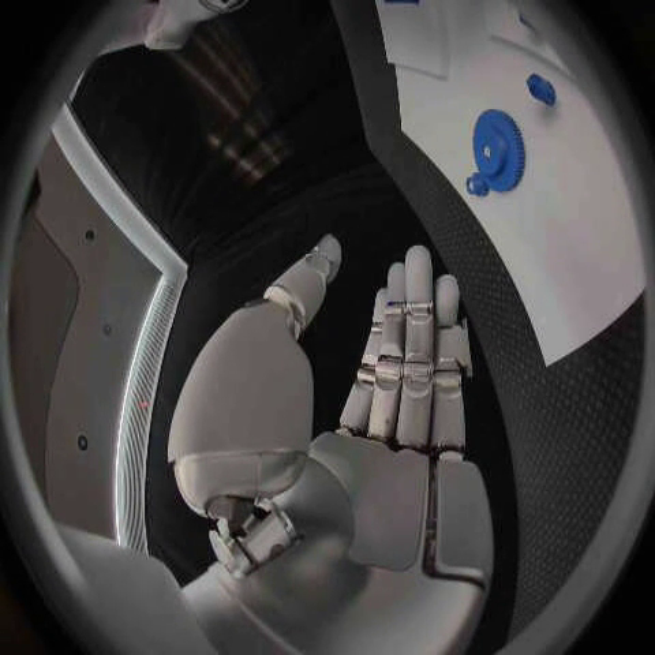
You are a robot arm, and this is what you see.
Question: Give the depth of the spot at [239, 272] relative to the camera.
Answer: 49.4 in or so.

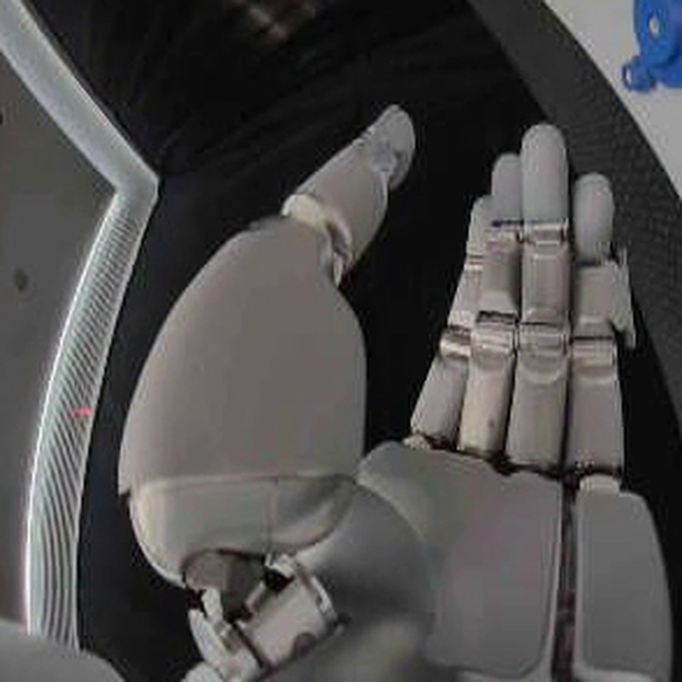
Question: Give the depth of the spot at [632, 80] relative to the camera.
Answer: 4.3 in or so.

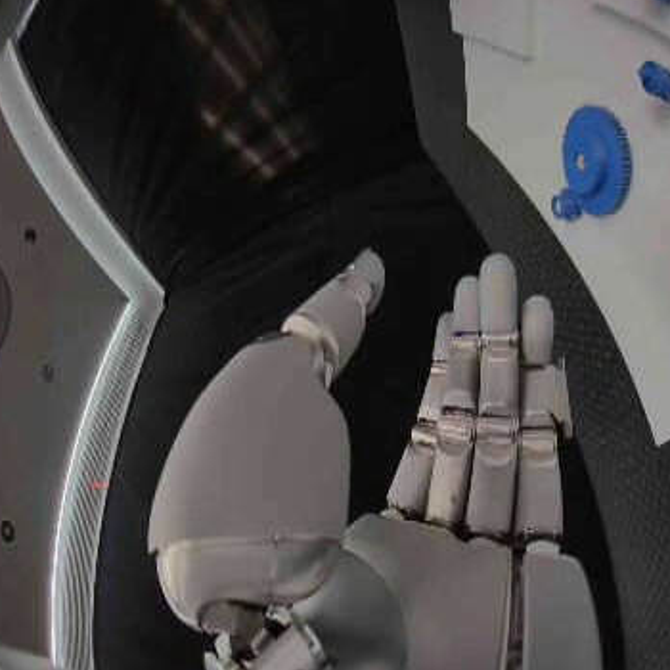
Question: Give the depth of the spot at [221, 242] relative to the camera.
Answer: 61.3 in or so.

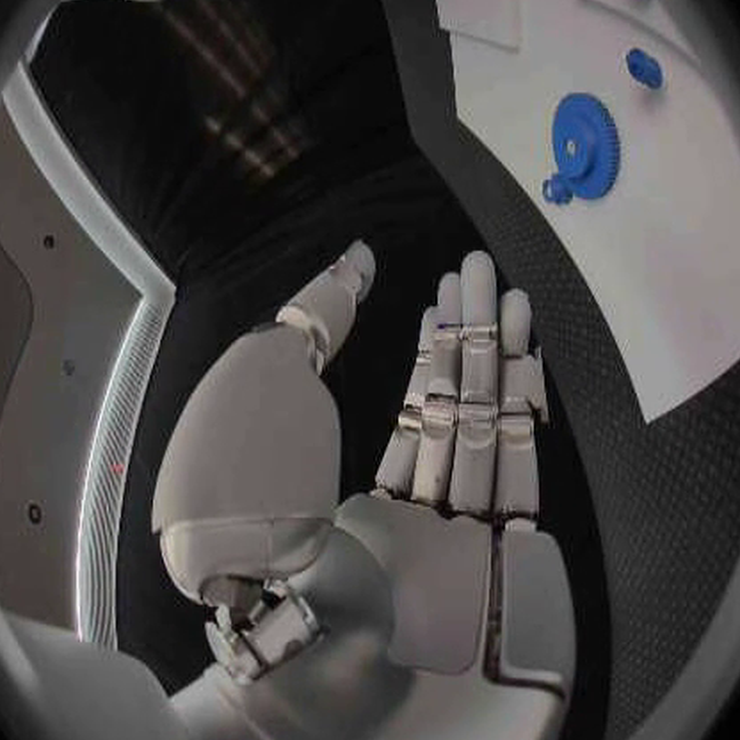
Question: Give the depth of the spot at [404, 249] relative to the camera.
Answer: 43.1 in or so.

